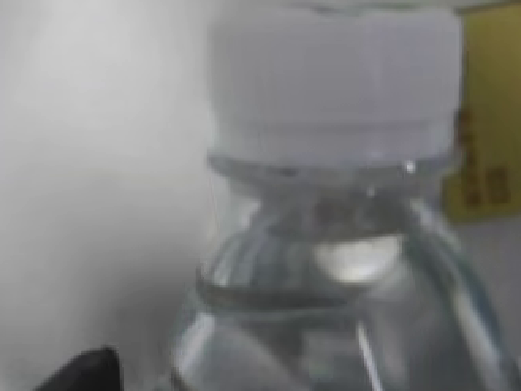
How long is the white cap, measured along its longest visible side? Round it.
4 centimeters.

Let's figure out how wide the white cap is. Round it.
2 centimeters.

